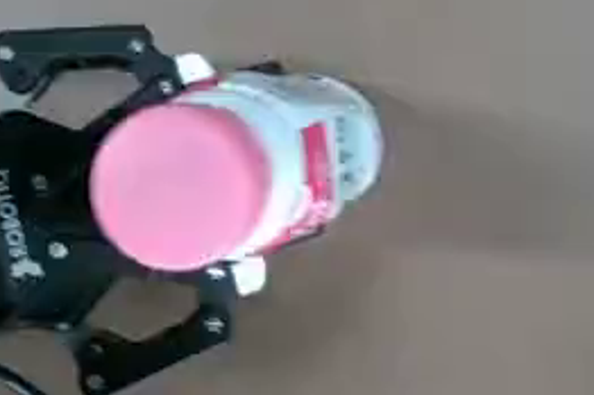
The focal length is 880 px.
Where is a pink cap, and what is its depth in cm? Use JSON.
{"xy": [180, 173], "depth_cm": 20.6}
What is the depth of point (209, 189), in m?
0.21
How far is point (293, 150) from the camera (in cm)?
23.4
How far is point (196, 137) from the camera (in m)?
0.20
